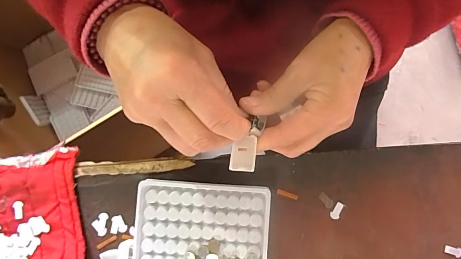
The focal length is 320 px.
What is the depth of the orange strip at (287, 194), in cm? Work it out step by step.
Opposite edges: (276, 191), (298, 198)
Physical size ~ 2.4 cm
Size in the image = sqrt((298 - 276)**2 + (198 - 191)**2) = 23 px
Depth = focal length * physical size / size in the image = 320 * 2.4 / 23 = 33.4 cm
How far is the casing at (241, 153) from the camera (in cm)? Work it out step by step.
Opposite edges: (249, 135), (249, 172)
Physical size ~ 2.9 cm
Size in the image = 172 - 135 = 37 px
Depth = focal length * physical size / size in the image = 320 * 2.9 / 37 = 25.1 cm
